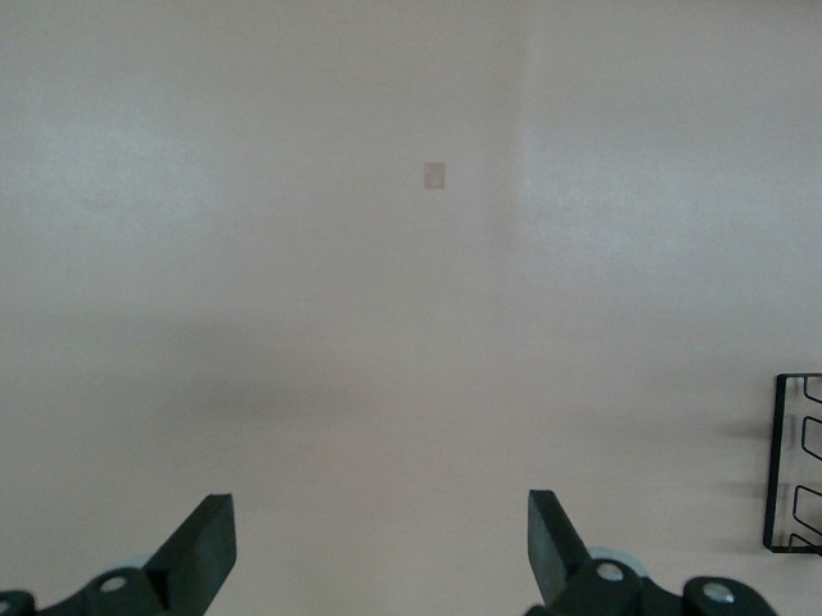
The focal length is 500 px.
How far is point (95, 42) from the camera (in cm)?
54.4
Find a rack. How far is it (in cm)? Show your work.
Location: (794, 465)
Edge pixels: (792, 374), (792, 552)
Apparent size = 552 - 374 = 178 px
Physical size ≈ 22.6 cm
Depth = focal length · physical size / apparent size = 500 · 22.6 / 178 = 63.5 cm
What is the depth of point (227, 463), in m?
0.603
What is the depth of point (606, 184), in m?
0.569
